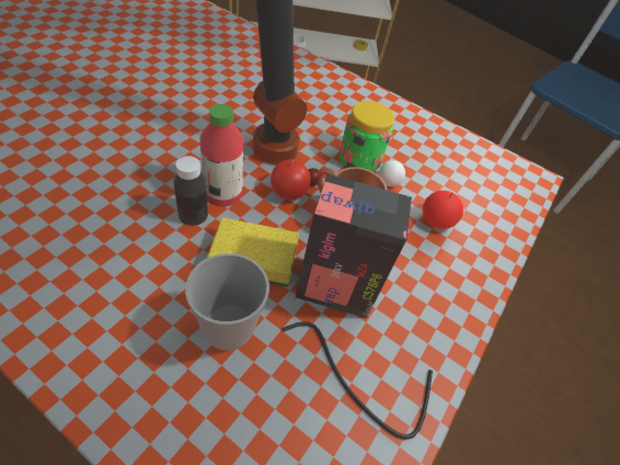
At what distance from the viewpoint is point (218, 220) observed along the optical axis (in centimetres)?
62.4

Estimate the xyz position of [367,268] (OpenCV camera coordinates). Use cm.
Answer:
(6.4, 3.9, 47.9)

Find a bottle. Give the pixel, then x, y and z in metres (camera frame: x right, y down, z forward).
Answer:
(222,157), at (-0.115, -0.099, 0.568)

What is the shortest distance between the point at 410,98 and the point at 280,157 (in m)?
2.006

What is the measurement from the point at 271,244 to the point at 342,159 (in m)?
0.236

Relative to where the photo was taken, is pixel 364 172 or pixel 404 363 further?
pixel 364 172

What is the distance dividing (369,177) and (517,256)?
263 millimetres

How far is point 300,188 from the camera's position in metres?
0.636

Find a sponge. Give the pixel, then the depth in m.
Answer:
(259, 247), 0.565 m

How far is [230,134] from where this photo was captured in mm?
558

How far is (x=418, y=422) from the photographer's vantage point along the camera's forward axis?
0.481m

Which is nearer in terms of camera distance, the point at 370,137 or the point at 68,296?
the point at 68,296

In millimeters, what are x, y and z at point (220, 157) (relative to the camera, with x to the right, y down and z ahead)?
(-118, -99, 567)

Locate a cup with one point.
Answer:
[227, 298]

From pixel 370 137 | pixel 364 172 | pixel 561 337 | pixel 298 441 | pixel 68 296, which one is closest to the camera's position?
pixel 298 441

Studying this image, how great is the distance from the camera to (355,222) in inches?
17.11

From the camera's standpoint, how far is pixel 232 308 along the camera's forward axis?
53.5 cm

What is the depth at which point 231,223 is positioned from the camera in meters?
0.584

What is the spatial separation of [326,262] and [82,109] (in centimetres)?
53.8

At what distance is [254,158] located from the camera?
0.718 metres
